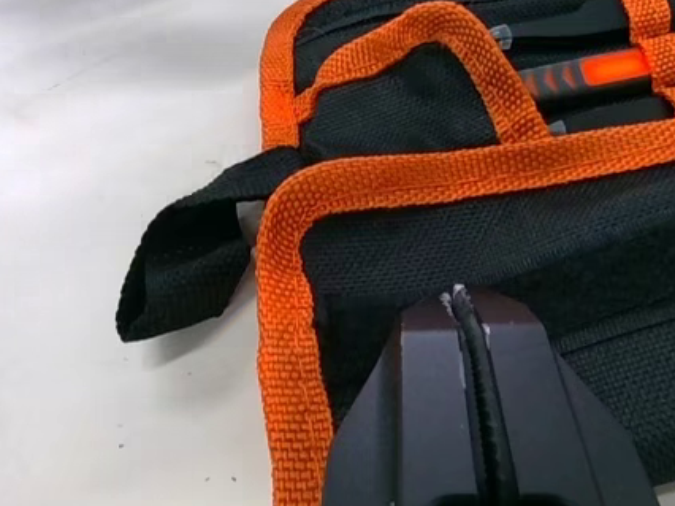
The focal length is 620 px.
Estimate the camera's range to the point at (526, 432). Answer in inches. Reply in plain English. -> The point at (526, 432) has a depth from the camera of 2.4 in.
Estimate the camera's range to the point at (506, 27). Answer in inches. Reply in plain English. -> The point at (506, 27) has a depth from the camera of 6.0 in.
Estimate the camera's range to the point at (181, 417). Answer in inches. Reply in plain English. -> The point at (181, 417) has a depth from the camera of 4.5 in.
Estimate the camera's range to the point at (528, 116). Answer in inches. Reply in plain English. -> The point at (528, 116) has a depth from the camera of 4.9 in.
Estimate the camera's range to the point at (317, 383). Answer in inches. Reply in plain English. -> The point at (317, 383) has a depth from the camera of 3.9 in.
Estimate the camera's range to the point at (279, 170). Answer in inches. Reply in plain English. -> The point at (279, 170) has a depth from the camera of 5.4 in.
